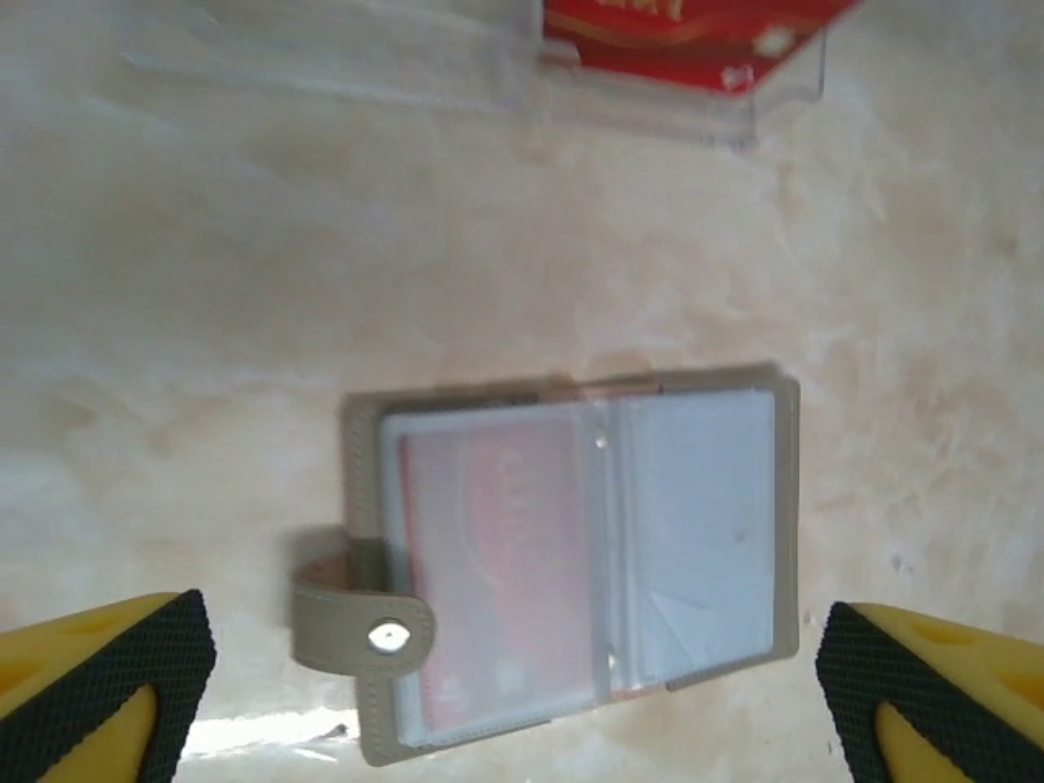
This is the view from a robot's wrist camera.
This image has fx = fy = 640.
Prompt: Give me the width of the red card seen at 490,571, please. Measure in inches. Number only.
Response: 2.1

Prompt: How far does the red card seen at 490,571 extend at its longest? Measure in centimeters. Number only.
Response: 8.7

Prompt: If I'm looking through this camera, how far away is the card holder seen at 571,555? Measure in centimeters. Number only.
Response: 19.7

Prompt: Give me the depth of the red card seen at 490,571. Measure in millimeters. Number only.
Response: 187

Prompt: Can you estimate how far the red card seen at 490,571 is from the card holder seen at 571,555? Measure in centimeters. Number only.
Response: 2.7

